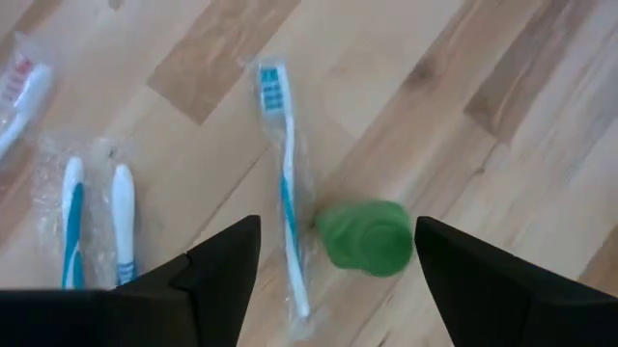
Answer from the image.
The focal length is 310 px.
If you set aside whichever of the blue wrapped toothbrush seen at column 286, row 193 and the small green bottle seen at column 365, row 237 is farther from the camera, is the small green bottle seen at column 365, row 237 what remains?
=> Yes
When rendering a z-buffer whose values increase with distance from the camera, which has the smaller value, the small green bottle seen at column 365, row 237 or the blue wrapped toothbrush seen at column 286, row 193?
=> The small green bottle
